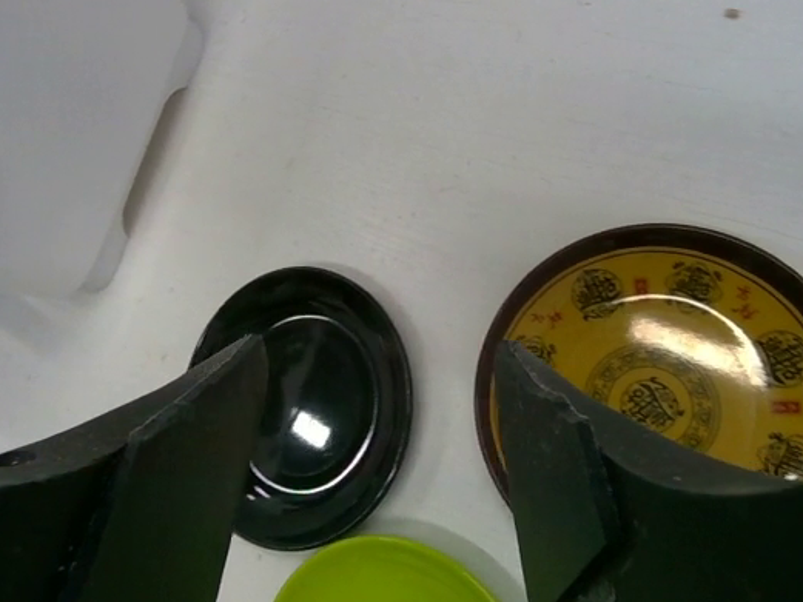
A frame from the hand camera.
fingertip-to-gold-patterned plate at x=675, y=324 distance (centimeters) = 16.4
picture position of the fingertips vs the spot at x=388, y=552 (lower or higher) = higher
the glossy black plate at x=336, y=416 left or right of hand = left
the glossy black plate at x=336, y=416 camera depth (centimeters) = 32.2
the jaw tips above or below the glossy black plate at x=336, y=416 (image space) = above
